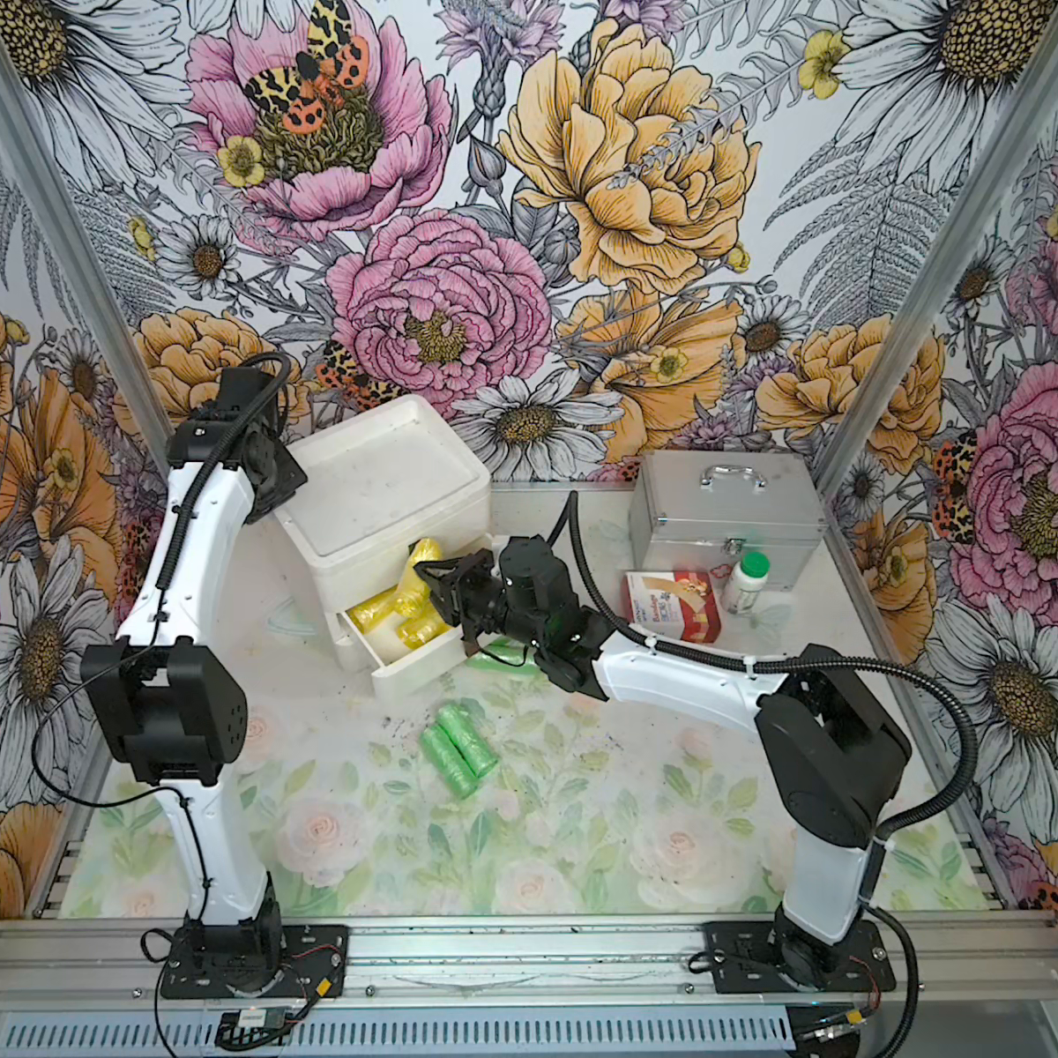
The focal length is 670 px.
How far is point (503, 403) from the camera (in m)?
1.137
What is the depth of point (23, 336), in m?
0.831
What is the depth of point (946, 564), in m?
0.961
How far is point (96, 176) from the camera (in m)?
0.865
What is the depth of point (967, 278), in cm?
91.4
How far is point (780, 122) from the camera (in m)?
0.819
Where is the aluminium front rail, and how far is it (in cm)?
(618, 965), 76.7 cm
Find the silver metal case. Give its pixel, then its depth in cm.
(686, 520), 100.2 cm
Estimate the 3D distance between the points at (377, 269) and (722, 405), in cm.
61.5
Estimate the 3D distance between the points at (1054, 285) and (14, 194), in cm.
124.9
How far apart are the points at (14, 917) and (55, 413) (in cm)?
64.0
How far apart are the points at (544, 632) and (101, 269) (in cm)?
81.8
